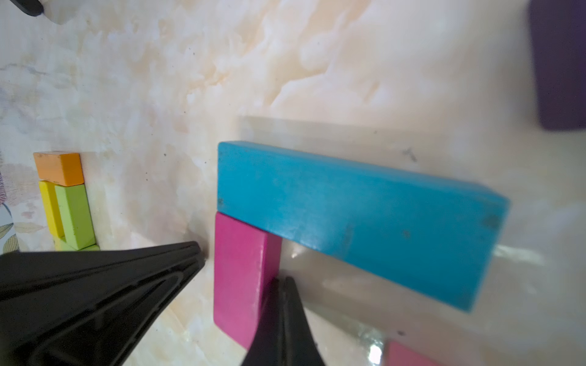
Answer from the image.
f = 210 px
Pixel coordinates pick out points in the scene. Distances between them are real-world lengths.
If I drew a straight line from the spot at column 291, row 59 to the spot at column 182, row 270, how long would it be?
0.105 m

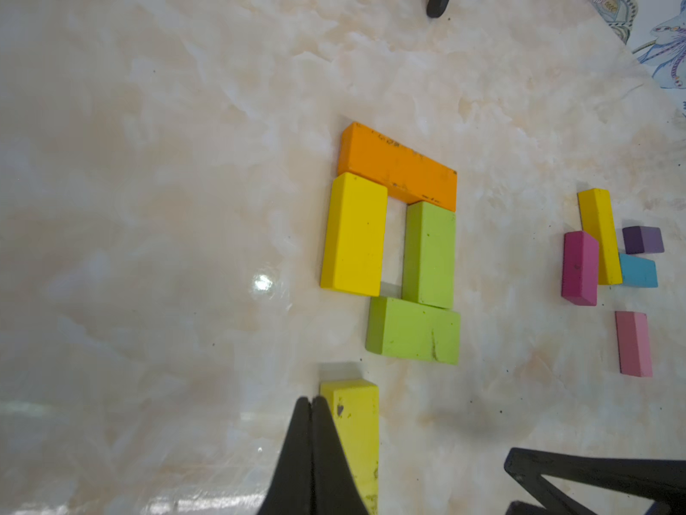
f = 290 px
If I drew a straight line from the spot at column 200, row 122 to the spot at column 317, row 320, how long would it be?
0.111 m

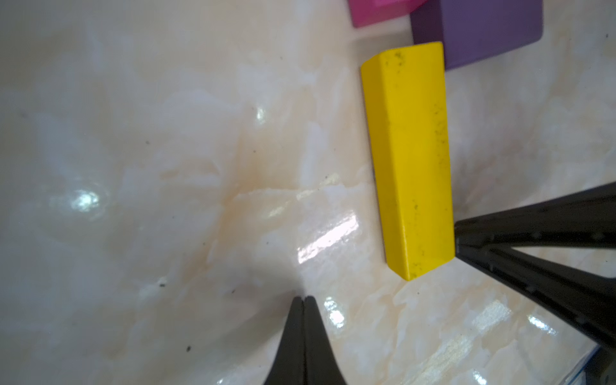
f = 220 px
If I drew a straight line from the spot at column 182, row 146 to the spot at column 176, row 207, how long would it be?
0.021 m

